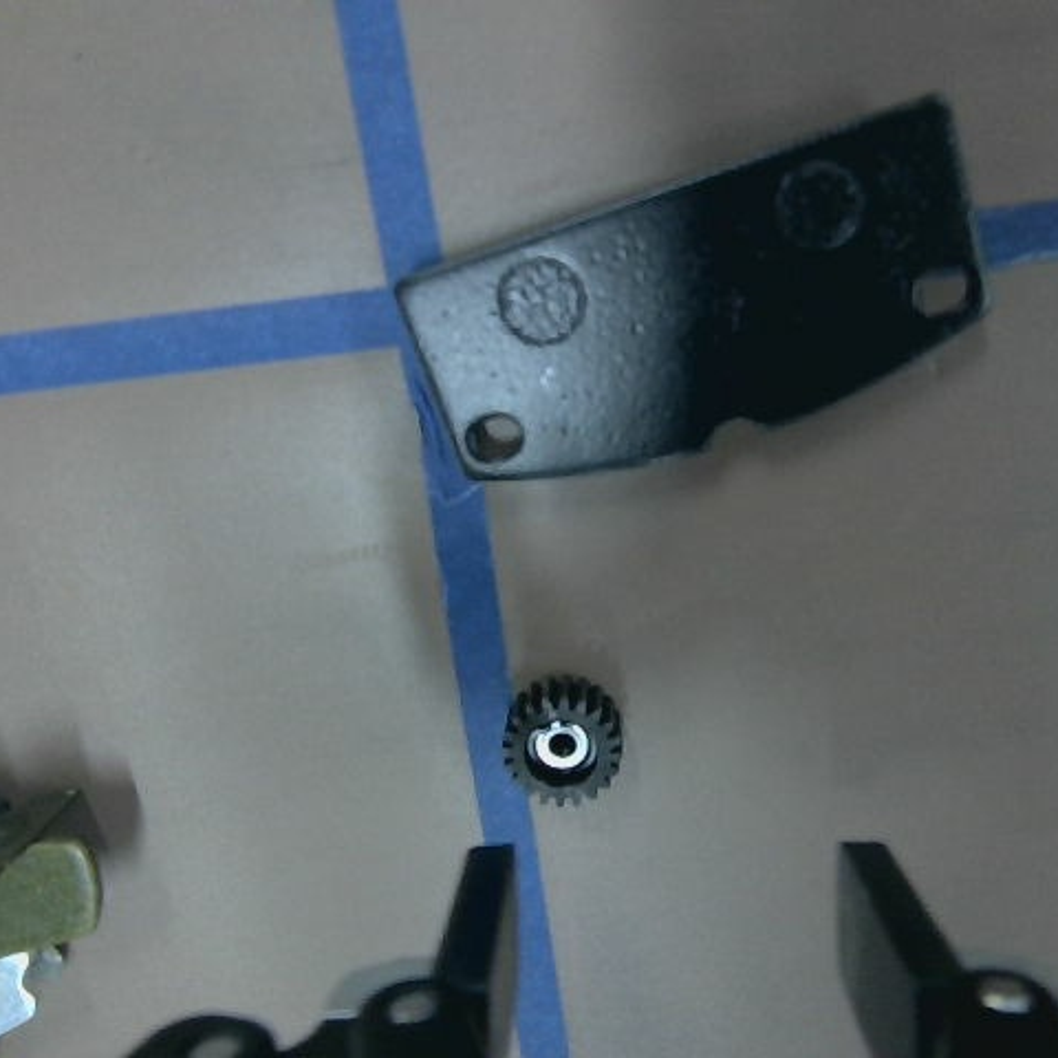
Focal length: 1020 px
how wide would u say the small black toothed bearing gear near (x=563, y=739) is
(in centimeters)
2.2 centimeters
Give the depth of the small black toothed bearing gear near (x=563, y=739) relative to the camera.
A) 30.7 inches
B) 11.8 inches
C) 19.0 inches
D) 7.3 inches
D
